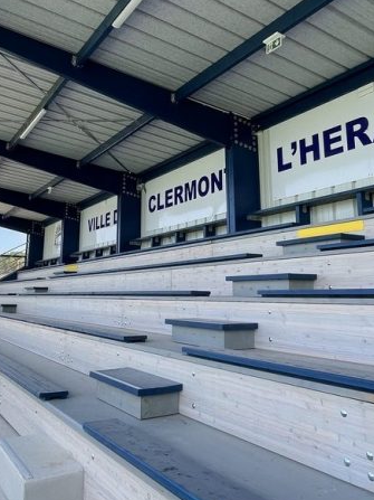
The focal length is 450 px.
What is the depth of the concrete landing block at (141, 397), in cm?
162.2
